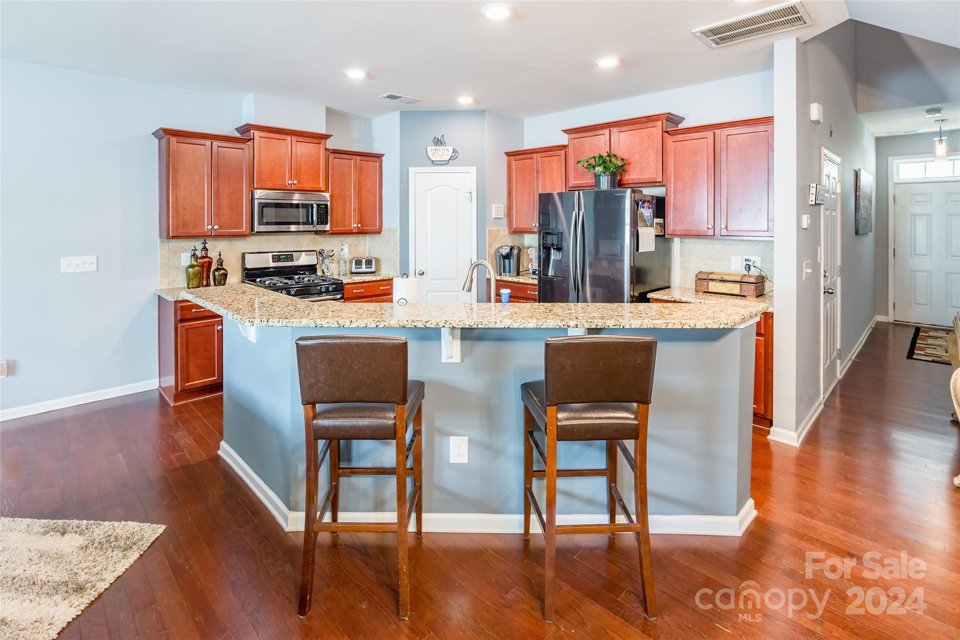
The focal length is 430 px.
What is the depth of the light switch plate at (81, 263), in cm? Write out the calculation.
Edges: (60, 265), (97, 263)
Physical size ~ 30.4 cm
Size in the image = sqrt((97 - 60)**2 + (265 - 263)**2) = 37 px
Distance from the camera = focal length * physical size / size in the image = 430 * 30.4 / 37 = 353.3 cm
